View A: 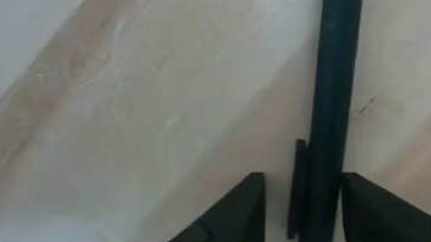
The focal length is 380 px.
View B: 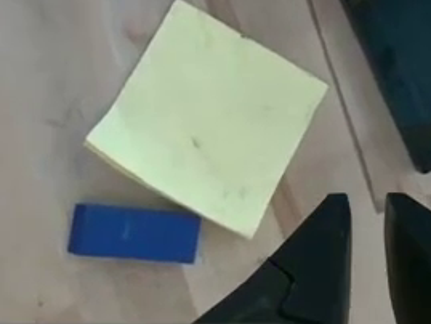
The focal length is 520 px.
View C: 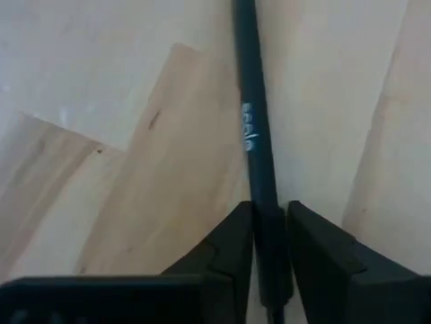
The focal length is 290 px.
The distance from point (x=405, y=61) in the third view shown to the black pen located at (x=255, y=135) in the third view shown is 5.7 cm.
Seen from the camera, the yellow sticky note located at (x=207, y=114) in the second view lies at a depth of 22.7 cm.
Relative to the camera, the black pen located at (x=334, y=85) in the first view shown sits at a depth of 9.5 cm.
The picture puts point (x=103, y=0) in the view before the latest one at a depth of 23.0 cm.
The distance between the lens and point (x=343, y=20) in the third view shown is 9.4 cm.
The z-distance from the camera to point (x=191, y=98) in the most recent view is 9.4 cm.
